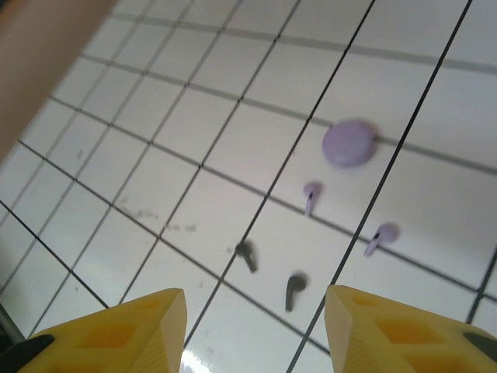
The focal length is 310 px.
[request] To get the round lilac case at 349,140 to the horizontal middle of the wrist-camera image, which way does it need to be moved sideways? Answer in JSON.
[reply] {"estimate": "left"}
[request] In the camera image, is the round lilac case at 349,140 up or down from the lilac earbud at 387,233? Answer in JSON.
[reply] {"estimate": "up"}
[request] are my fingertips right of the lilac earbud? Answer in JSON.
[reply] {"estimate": false}
